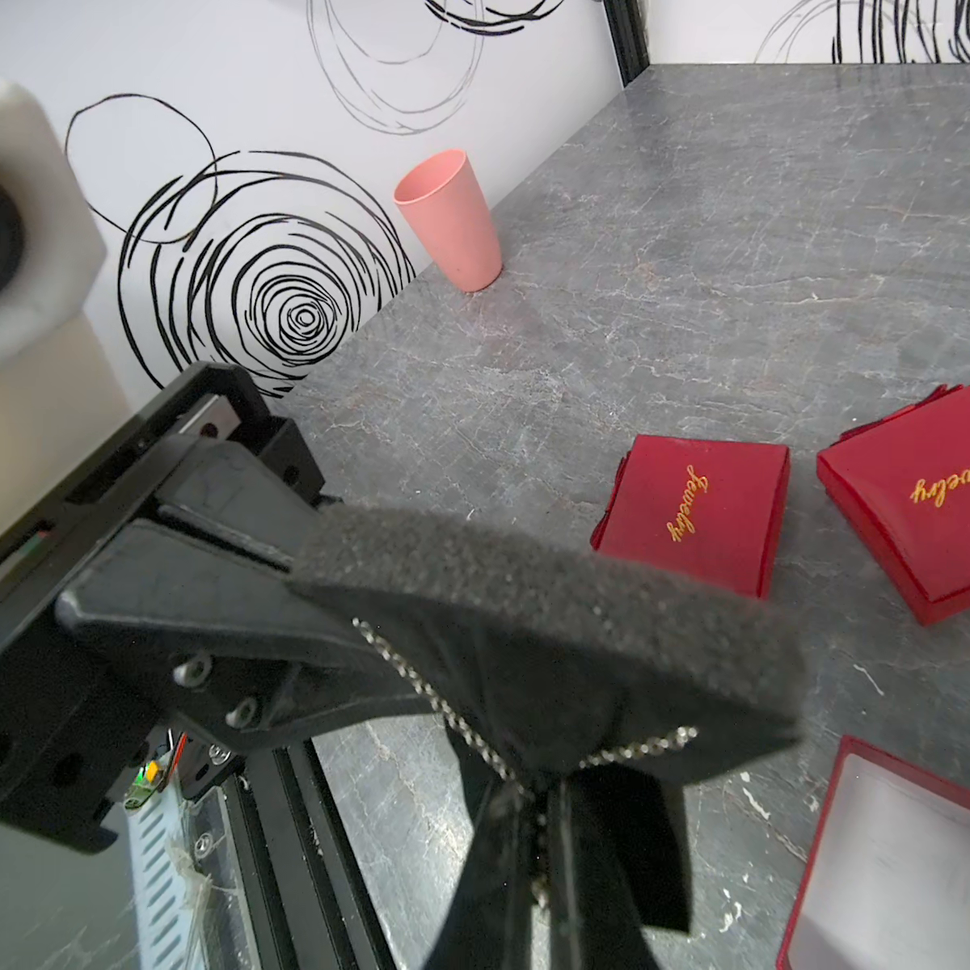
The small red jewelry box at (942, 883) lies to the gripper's right.
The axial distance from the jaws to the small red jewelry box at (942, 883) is 5.8 cm.
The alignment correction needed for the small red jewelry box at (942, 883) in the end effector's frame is 15.2 cm right and 12.8 cm down.
